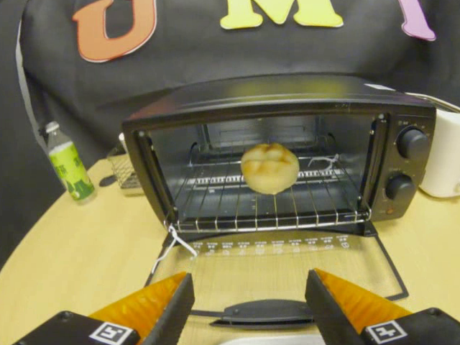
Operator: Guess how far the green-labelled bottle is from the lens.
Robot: 35.6 centimetres
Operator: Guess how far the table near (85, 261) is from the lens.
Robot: 27.3 centimetres
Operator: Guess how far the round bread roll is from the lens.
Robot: 24.6 centimetres
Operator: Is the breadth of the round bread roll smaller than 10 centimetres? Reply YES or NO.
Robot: YES
